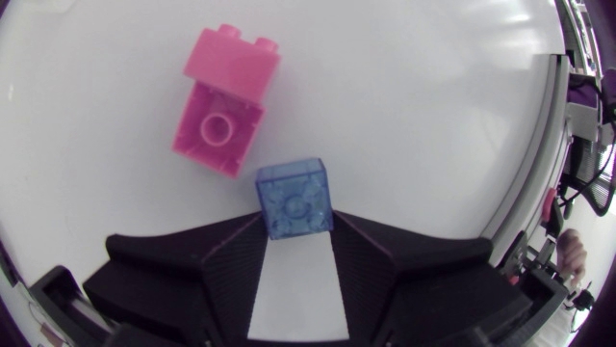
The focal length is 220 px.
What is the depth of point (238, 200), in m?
0.112
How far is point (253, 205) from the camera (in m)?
0.114
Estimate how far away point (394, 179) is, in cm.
12.0
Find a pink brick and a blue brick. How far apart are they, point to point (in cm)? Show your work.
Pink brick: at (223, 116), depth ≈ 8.1 cm
Blue brick: at (295, 198), depth ≈ 9.5 cm
Difference in the image plane ≈ 4.4 cm
Depth difference = 9.5 − 8.1 = 1.4 cm
Total distance = √(difference in the image plane² + depth difference²) = √(4.4² + 1.4²) = 4.6 cm
